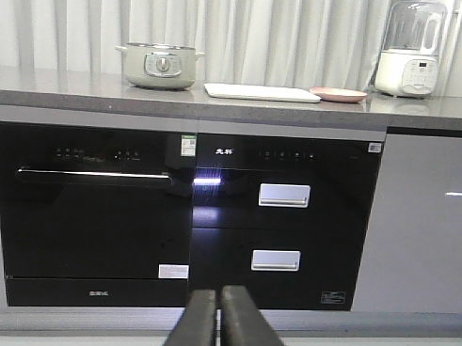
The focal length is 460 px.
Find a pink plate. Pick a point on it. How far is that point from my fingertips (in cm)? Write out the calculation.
Where the fingertips would meet: at (215, 318), depth ≈ 12.0 cm
Pink plate: at (338, 93), depth ≈ 167.1 cm
Forward = object depth - fingertip depth = 167.1 - 12.0 = 155.1 cm
Right of the fingertips ≈ 44.2 cm
Down from the fingertips ≈ -42.0 cm
Straight-line distance = sqrt(forward^2 + right^2 + down^2) = sqrt(155.1^2 + 44.2^2 + (-42.0)^2) = 166.7 cm
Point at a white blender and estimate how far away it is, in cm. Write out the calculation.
Pixel: (410, 47)
Edges: (383, 43), (439, 52)
Apparent size = sqrt((439 - 383)^2 + (52 - 43)^2) = 57 px
True size ≈ 22.0 cm
Depth = focal length * true size / apparent size = 460 * 22.0 / 57 = 177.5 cm
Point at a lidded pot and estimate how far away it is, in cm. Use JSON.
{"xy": [161, 65], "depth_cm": 148.0}
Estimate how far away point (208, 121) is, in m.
1.38
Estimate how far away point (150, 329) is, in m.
1.63
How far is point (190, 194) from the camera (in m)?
1.46
